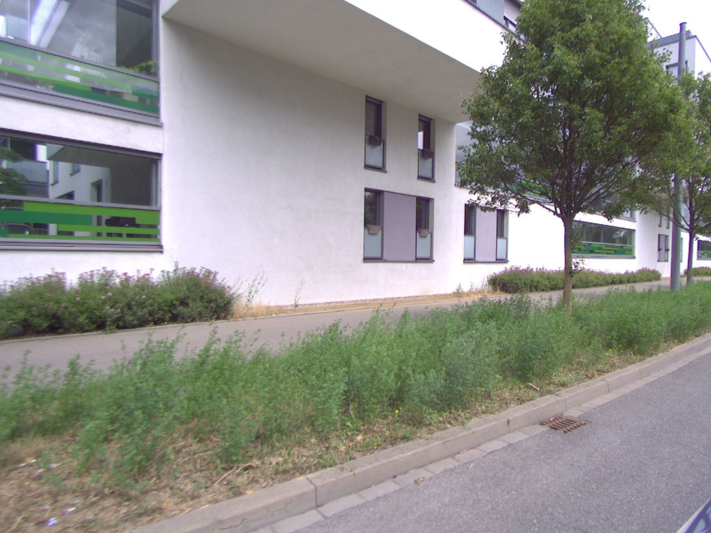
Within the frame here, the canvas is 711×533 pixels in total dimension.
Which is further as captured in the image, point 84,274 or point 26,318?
point 84,274

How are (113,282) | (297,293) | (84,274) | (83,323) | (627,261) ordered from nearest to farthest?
(83,323), (84,274), (113,282), (297,293), (627,261)

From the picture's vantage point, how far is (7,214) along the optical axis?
28.0 ft

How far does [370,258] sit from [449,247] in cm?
398

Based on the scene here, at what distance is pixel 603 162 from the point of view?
7559 millimetres

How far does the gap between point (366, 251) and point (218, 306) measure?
237 inches

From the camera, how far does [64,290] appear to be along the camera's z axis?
26.8 ft

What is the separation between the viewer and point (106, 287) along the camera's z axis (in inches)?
336

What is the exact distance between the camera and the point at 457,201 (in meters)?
17.5

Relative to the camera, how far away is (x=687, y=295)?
380 inches

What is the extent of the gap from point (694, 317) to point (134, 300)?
10.1 meters

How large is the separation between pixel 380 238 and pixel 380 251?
40 cm

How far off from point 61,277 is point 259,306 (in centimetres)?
385

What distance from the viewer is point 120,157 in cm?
1173

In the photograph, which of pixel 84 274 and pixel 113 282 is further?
pixel 113 282

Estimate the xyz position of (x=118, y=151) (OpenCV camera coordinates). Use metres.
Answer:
(-4.96, -2.32, 9.67)

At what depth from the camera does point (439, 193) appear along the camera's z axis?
16732 mm

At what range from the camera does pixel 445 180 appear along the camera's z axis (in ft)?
55.4

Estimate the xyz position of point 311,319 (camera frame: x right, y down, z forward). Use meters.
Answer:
(-0.99, 1.14, 10.34)

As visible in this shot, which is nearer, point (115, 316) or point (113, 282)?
point (115, 316)

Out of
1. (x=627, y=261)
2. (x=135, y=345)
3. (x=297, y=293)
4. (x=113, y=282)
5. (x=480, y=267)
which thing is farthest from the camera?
(x=627, y=261)

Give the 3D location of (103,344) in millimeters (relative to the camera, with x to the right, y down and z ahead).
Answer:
(-3965, 1171, 7328)

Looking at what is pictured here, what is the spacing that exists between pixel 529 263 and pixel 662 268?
77.3 feet
